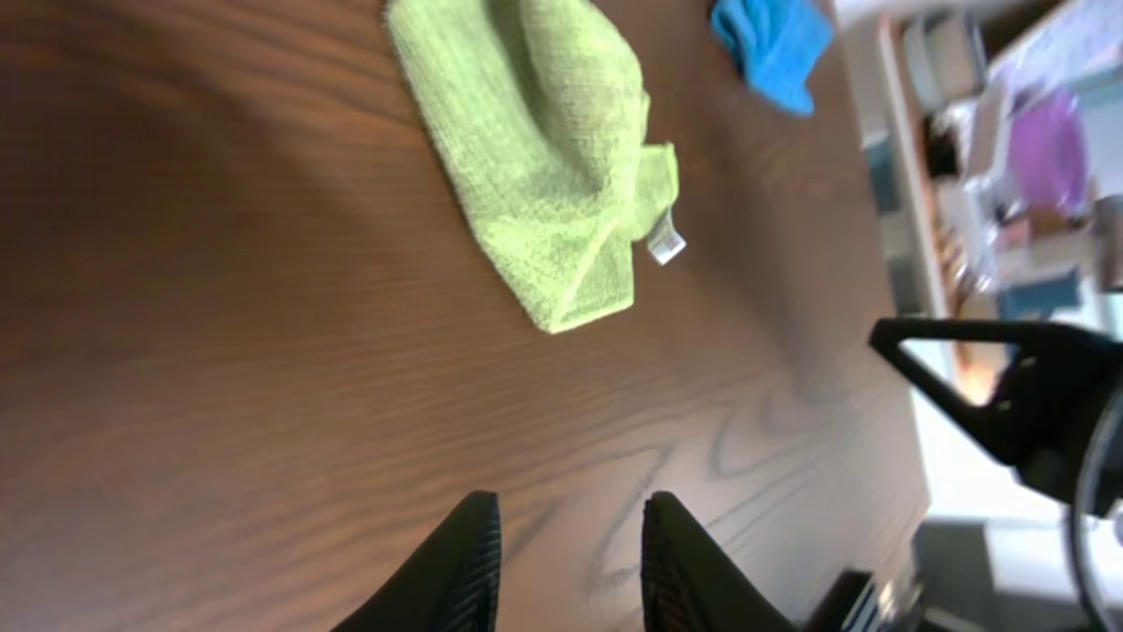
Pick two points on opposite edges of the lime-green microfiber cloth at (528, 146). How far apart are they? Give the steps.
Real span ≈ 9.7 cm
Opposite edges: (452, 178), (647, 98)
Span in pixels = √((647 - 452)² + (178 - 98)²) = 211 px
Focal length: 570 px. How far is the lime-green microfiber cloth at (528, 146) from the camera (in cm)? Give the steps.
Distance = focal length × real span / span in pixels = 570 × 9.7 / 211 = 26.2 cm
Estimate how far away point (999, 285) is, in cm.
112.3
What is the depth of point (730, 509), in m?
0.41
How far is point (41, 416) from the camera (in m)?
0.15
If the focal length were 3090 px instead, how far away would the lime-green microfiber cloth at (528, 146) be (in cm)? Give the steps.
Distance = focal length × real span / span in pixels = 3090 × 9.7 / 211 = 142.1 cm
